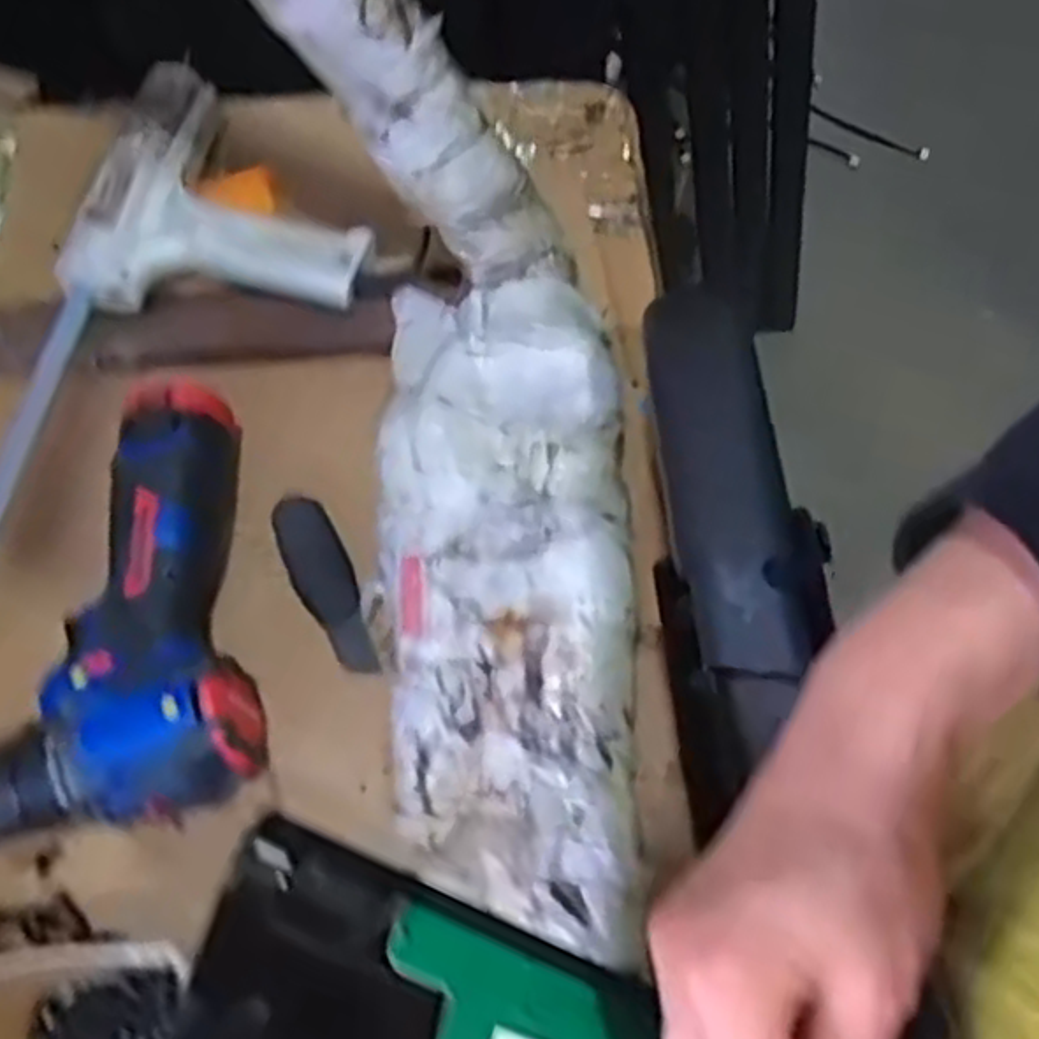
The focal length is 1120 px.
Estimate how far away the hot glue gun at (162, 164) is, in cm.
65.2
